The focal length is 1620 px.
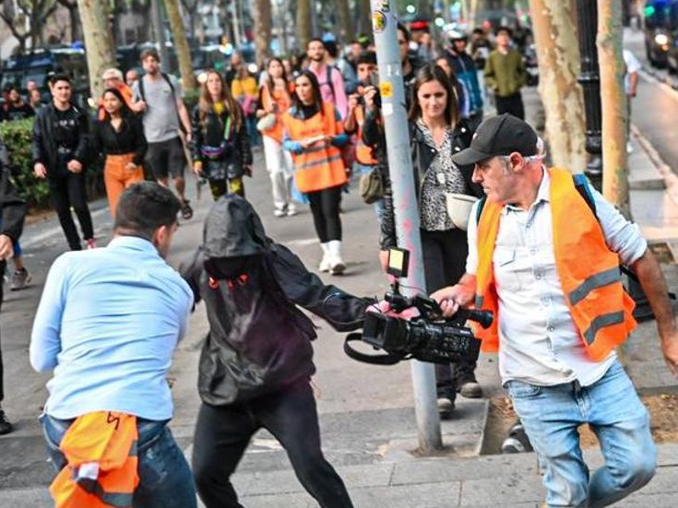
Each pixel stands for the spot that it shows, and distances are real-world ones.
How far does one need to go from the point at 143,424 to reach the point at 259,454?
3099 millimetres

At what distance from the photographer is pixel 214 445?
18.6ft

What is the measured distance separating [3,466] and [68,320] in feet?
11.4

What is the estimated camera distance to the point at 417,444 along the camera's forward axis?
755 centimetres

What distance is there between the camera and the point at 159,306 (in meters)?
4.75

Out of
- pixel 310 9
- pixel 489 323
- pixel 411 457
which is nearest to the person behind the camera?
pixel 489 323

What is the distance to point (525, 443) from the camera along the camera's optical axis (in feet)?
23.9

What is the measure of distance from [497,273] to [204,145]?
9617mm

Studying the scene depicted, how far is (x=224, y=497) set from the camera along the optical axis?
5759 mm

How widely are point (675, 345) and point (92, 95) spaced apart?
19042 millimetres

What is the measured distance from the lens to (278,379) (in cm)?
549

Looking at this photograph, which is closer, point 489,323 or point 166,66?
point 489,323

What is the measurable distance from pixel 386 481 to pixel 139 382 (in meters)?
2.39

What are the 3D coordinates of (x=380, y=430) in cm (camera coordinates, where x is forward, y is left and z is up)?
(795, -20, -87)

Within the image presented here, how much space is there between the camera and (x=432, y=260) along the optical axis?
824 cm

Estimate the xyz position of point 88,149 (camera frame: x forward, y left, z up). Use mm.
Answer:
(13787, 2142, 890)

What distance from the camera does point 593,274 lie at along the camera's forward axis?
5.05 m

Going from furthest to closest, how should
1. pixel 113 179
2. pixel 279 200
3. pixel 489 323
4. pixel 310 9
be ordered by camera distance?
pixel 310 9
pixel 279 200
pixel 113 179
pixel 489 323

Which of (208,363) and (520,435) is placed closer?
(208,363)

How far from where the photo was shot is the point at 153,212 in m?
4.87

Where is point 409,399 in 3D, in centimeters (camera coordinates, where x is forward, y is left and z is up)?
(858, -37, -77)

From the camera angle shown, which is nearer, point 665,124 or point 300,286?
point 300,286

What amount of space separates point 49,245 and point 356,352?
473 inches
